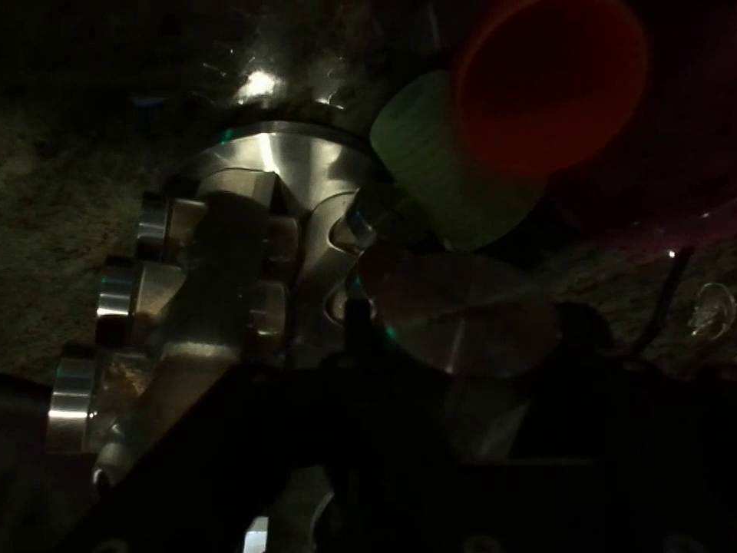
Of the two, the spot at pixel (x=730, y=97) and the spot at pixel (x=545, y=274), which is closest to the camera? the spot at pixel (x=730, y=97)
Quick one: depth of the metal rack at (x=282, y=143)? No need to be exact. 13 in
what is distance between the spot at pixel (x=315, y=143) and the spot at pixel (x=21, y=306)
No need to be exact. 11 in
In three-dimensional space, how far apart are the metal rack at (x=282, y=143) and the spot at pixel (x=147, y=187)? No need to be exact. 4 in
